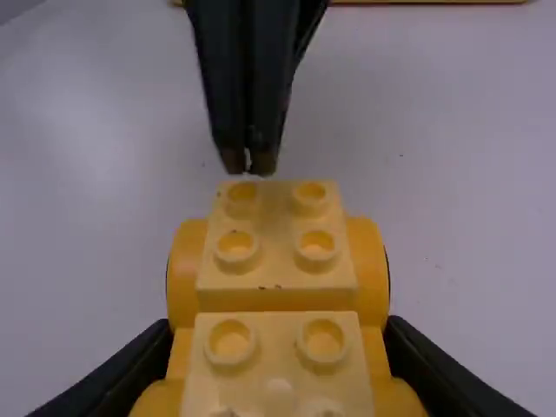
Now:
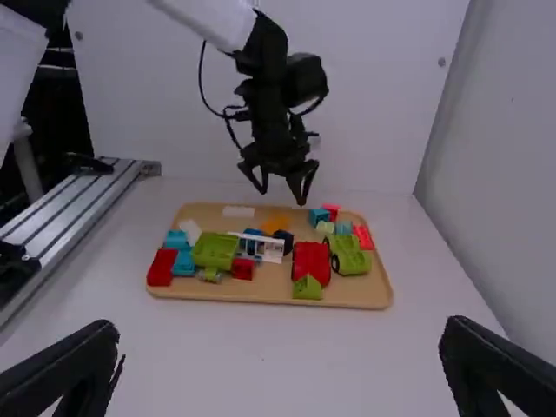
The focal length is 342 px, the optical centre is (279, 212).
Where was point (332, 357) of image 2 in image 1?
[461, 37]
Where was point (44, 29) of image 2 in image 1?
moved
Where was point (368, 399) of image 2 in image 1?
[541, 63]
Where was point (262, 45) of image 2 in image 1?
moved
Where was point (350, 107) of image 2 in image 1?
out of view
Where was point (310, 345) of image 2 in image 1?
[422, 30]
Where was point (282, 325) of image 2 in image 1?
[373, 18]
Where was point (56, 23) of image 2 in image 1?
moved
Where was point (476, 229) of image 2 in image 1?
out of view
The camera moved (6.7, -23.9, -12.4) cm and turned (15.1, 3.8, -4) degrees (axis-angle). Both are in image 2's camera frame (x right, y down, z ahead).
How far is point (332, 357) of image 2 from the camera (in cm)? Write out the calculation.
Same point in image 1: (461, 37)
Lens distortion: small
With the camera's turn undone = (461, 37) rotated by (-15.1, -3.8, 4) degrees = (426, 153)
Disparity in y = 153 - 357 = -204 px
Pixels from centre = 153 - 212 = -59 px
Depth = (focal length * move down - pixels from centre * move ahead) / disparity = (342 * (-23.9) - (-59) * (-12.4)) / (-204) = (-8173.8 - 731.6) / (-204) = -8905.4 / (-204) = 43.7 cm
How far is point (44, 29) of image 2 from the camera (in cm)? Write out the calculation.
Same point in image 1: it moved, so can't triangulate
Depth ≈ 30.7 cm
